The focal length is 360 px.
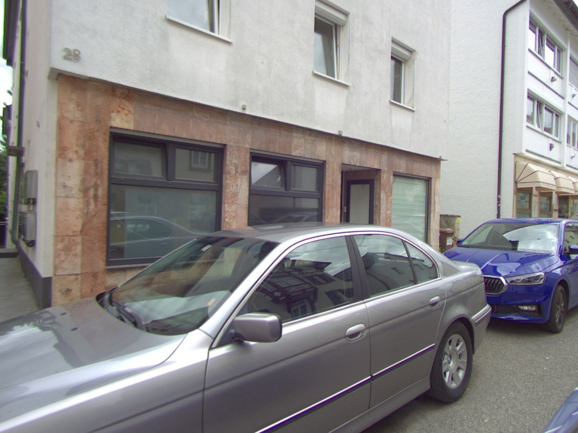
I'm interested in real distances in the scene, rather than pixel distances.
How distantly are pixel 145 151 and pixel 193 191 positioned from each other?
0.87 meters

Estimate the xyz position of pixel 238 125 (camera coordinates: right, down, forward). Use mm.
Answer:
(-807, -1425, 5828)

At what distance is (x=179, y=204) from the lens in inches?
213

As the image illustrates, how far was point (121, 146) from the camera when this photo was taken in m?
4.98

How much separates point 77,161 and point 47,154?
36 centimetres

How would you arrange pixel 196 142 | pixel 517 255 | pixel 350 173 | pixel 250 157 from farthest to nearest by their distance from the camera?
pixel 350 173 → pixel 250 157 → pixel 196 142 → pixel 517 255

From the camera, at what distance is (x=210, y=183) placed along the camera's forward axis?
5.69 metres

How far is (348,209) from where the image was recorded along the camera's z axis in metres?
8.79

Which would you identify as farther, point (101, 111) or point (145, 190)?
point (145, 190)

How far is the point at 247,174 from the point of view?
19.5ft

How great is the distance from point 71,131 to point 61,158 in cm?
34

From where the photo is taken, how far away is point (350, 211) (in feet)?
28.6

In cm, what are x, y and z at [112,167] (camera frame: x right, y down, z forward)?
(-231, -62, 479)

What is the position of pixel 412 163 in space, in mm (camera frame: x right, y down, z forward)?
(3073, -1285, 8884)

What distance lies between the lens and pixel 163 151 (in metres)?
5.30

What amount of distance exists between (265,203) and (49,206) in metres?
3.11

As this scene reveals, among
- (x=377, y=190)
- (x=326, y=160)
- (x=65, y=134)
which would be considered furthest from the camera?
(x=377, y=190)

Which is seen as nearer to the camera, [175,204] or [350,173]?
[175,204]

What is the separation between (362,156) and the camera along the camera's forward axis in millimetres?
7682

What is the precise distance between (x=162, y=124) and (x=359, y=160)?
418 cm

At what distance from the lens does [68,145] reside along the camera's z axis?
4.40 m

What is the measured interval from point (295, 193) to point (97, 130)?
11.0ft

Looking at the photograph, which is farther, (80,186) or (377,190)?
(377,190)
